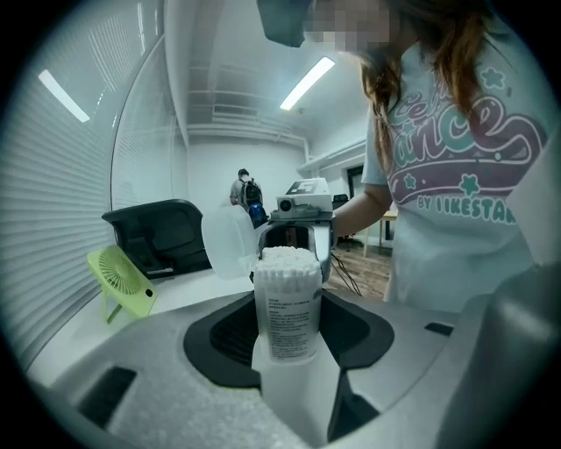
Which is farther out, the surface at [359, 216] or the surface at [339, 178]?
surface at [339, 178]
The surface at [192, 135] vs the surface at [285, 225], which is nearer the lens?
surface at [285, 225]
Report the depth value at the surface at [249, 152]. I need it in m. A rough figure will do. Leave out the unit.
2.7
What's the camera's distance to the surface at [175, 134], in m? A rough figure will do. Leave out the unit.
1.3
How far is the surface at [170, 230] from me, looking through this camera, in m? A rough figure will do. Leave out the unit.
0.3
